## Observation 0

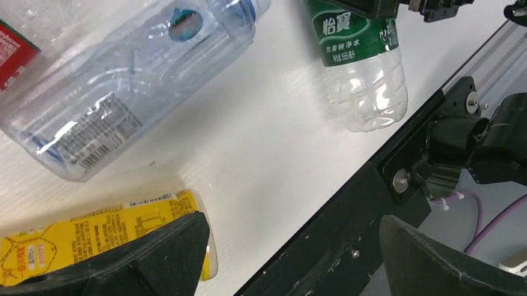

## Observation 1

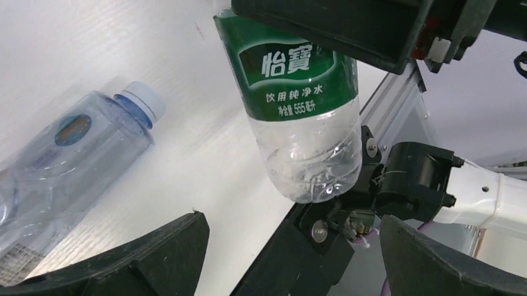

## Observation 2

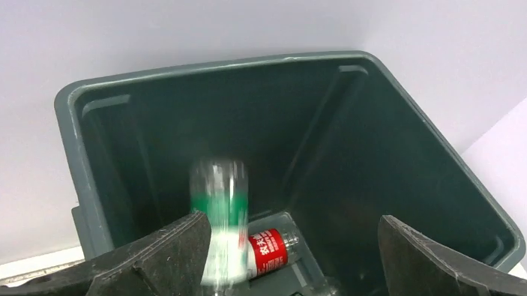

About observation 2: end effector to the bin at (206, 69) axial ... 17.7 centimetres
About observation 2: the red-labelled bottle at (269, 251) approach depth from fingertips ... 16.6 centimetres
